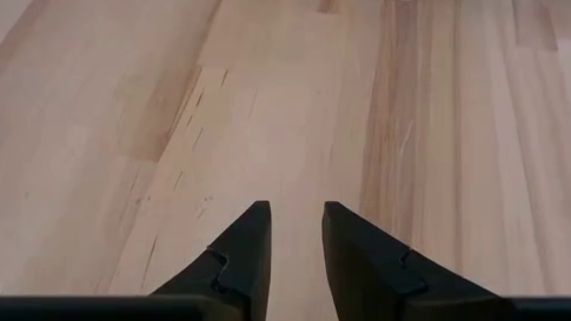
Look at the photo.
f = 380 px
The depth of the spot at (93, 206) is 19.4 centimetres.
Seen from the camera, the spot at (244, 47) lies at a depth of 25.1 centimetres.
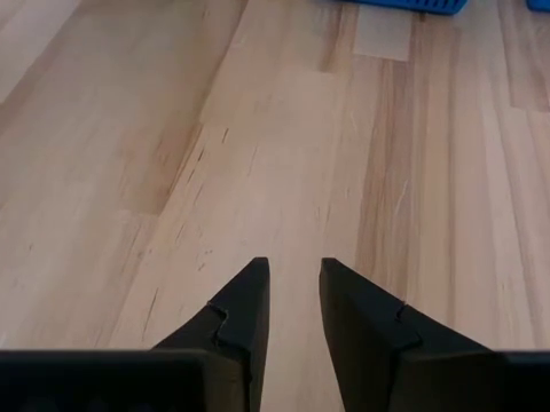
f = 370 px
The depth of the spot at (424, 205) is 21.8 centimetres.
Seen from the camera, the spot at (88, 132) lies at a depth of 23.8 centimetres.
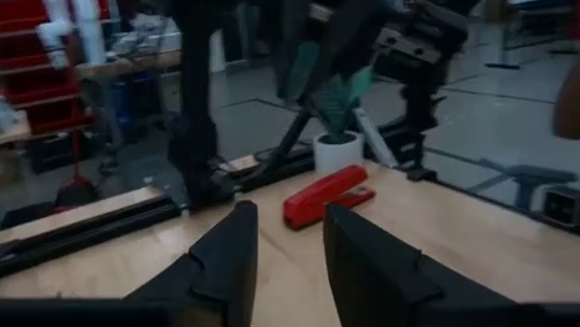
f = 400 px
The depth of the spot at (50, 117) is 347.1 centimetres.
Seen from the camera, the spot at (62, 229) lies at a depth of 68.4 centimetres.
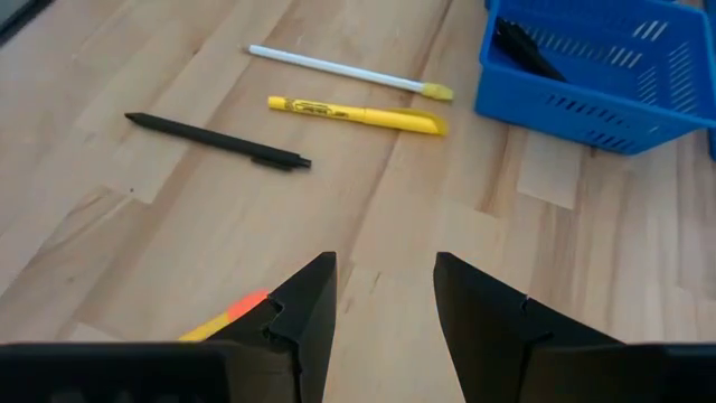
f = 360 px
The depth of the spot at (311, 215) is 24.4 centimetres.
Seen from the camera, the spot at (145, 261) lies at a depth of 22.6 centimetres.
